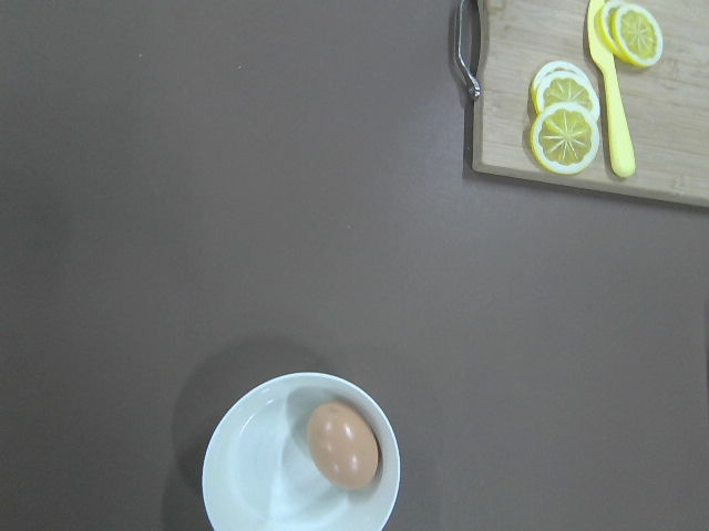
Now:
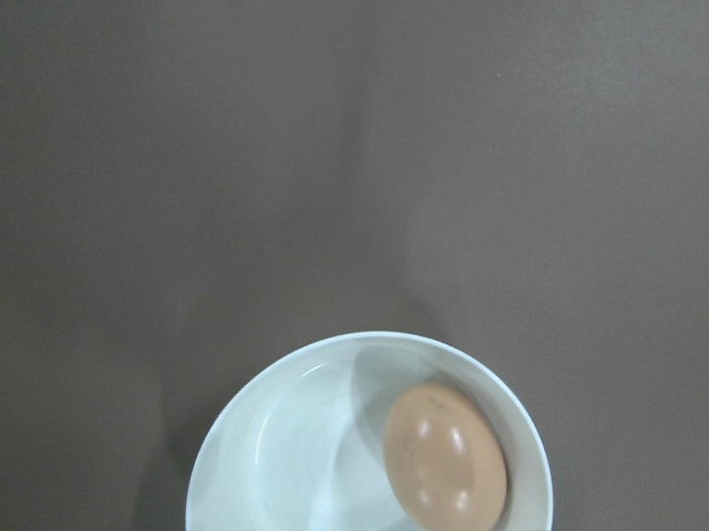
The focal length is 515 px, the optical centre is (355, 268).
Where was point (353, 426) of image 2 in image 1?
[290, 437]
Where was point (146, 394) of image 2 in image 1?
[161, 436]
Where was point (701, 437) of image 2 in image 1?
[496, 415]
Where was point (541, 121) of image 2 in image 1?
[376, 246]
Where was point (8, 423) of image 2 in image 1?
[74, 468]
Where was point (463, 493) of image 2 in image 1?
[355, 459]
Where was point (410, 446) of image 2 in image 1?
[322, 437]
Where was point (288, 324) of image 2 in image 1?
[244, 381]
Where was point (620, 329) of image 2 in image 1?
[439, 357]
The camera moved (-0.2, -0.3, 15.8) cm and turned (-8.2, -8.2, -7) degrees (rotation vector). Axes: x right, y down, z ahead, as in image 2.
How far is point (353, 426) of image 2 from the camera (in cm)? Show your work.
Same point in image 1: (290, 437)
Lens distortion: small
Corrected for the turn = (290, 437) rotated by (8.2, 8.2, 7) degrees = (350, 353)
Shift in y = 353 − 426 = -73 px
Pixels from centre = 353 − 268 = 85 px
Depth = (focal length × move down − pixels from centre × move ahead) ÷ shift = (515 × (-0.3) − 85 × 15.8) ÷ (-73) = (-154.5 − 1343) ÷ (-73) = -1497.5 ÷ (-73) = 20.5 cm
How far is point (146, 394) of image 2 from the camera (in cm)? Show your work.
Same point in image 1: (161, 436)
Lens distortion: small
Corrected for the turn = (161, 436) rotated by (8.2, 8.2, 7) degrees = (233, 334)
Shift in x = 233 − 146 = 87 px
Pixels from centre = 233 − 355 = -122 px
Depth = (focal length × move right − pixels from centre × move ahead) ÷ shift = (515 × (-0.2) − (-122) × 15.8) ÷ 87 = (-103 − (-1927.6)) ÷ 87 = 1824.6 ÷ 87 = 21.0 cm
